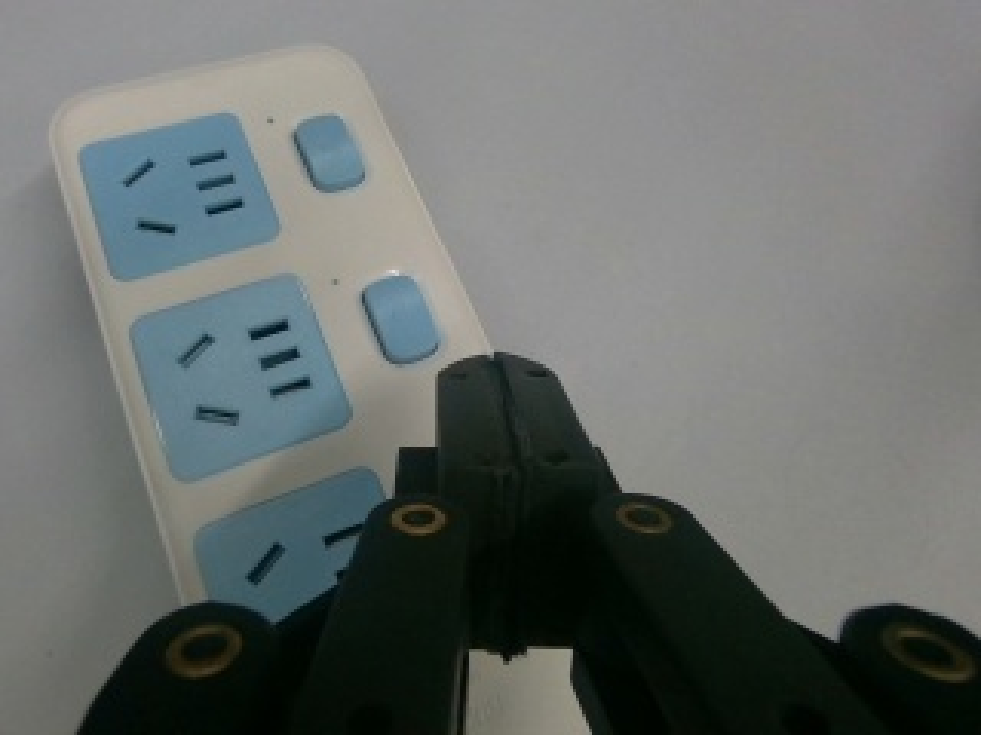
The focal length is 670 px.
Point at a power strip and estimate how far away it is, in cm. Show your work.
Location: (286, 313)
Opposite edges: (114, 376), (455, 274)
Span in the image = sqrt((455 - 114)^2 + (376 - 274)^2) = 356 px
True span: about 7.0 cm
Depth = focal length * true span / span in the image = 670 * 7.0 / 356 = 13.2 cm
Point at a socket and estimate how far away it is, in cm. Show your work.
Location: (246, 393)
Opposite edges: (151, 404), (325, 346)
Span in the image = sqrt((325 - 151)^2 + (404 - 346)^2) = 183 px
True span: about 3.4 cm
Depth = focal length * true span / span in the image = 670 * 3.4 / 183 = 12.4 cm
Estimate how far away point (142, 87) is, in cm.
14.6
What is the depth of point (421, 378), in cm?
13.3
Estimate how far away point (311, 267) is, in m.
0.137
